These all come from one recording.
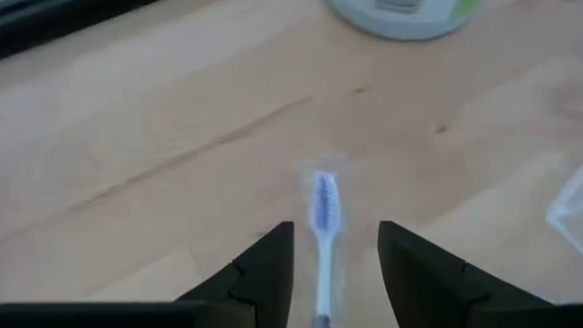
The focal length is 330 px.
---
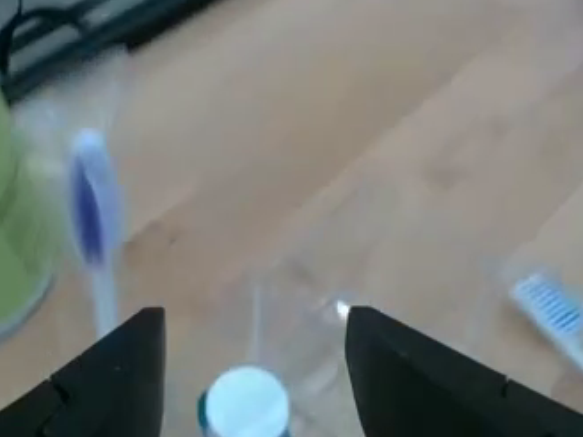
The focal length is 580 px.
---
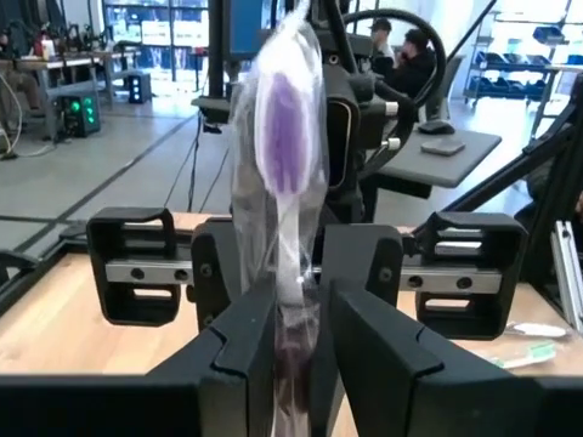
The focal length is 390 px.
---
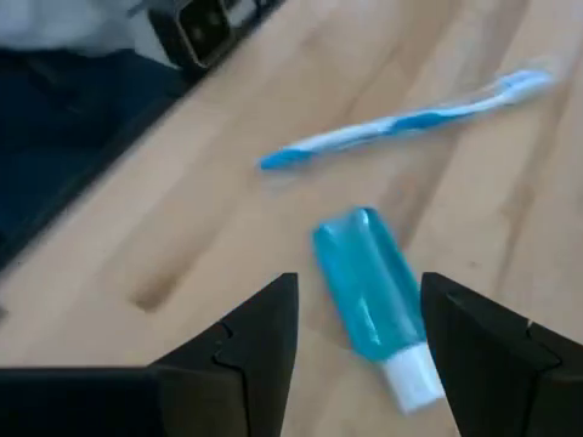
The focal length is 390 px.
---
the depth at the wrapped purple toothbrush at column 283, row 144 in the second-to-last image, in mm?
Depth: 109 mm.
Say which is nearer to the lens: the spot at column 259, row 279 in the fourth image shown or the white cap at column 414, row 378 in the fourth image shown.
The white cap at column 414, row 378 in the fourth image shown is nearer the lens.
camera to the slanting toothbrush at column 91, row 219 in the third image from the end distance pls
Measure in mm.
That's 128 mm.
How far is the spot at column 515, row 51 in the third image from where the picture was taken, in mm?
Somewhere near 4390 mm.
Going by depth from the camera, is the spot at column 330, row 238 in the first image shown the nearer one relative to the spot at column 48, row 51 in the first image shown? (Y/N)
Y.
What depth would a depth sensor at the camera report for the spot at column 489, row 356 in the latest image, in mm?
Depth: 68 mm.
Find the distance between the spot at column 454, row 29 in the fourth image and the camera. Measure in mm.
Roughly 278 mm from the viewpoint.
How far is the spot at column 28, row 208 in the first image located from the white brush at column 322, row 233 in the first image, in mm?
147 mm or so.
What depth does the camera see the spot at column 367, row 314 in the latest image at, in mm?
166 mm or so.
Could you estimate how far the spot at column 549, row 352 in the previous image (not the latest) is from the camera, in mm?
Depth: 467 mm.
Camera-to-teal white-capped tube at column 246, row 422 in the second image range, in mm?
Somewhere near 156 mm.
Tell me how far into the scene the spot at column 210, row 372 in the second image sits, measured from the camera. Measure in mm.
Roughly 252 mm from the viewpoint.
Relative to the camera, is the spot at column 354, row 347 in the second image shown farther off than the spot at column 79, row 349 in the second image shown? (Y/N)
N.
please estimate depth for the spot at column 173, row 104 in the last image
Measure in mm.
Somewhere near 282 mm.
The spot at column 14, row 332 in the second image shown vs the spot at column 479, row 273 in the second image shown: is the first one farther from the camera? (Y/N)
N.
